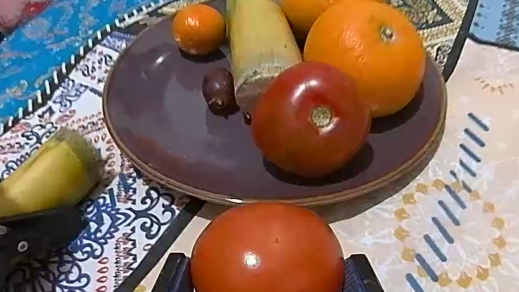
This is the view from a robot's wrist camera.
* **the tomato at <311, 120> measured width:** 5 cm.
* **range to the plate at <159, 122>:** 20 cm.
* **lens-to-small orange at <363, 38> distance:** 17 cm.
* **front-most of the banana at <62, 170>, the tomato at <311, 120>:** The tomato.
